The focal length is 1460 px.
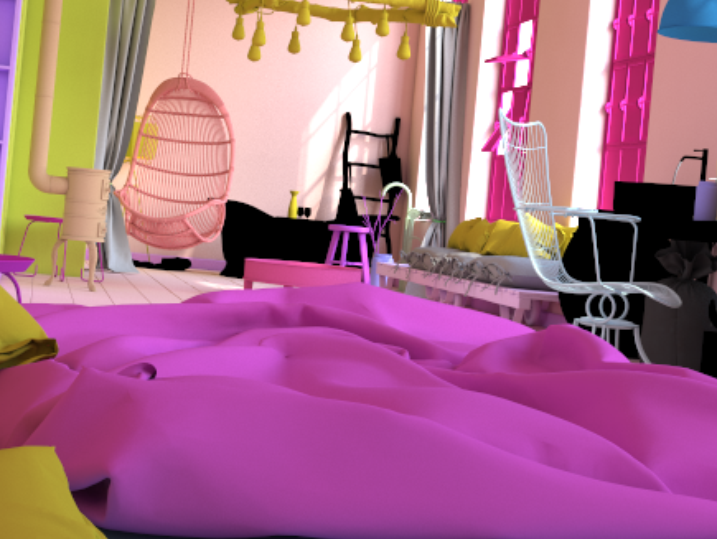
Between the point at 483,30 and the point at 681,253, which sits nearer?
the point at 681,253

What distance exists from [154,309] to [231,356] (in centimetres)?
45

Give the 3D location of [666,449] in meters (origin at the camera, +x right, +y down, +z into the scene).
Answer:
(0.43, 0.25, 2.07)

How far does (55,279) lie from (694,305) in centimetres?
511

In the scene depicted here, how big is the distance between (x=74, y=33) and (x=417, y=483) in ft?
32.5

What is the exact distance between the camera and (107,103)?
12.6 meters

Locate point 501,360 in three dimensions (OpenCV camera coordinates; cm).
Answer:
(25, 16, 261)

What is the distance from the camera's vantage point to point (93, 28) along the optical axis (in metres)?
11.3

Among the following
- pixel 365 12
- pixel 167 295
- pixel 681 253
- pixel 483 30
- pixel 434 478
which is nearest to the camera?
pixel 434 478

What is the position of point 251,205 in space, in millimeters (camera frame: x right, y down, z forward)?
(-1098, -659, 14906)

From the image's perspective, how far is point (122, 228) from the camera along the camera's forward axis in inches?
500

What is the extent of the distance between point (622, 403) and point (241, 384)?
60 cm

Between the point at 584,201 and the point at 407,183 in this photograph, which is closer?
the point at 584,201

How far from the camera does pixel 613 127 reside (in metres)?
10.4

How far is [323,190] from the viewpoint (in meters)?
15.1

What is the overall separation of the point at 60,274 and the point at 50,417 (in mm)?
9733

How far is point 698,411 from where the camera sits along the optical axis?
216 cm

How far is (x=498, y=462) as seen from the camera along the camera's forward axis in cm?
188

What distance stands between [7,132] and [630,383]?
7.41 meters

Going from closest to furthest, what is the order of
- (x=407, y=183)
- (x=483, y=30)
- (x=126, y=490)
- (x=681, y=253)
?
(x=126, y=490) < (x=681, y=253) < (x=483, y=30) < (x=407, y=183)

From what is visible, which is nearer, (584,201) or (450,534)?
(450,534)

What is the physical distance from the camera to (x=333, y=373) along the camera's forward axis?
238 cm

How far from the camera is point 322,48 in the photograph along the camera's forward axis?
14979 mm
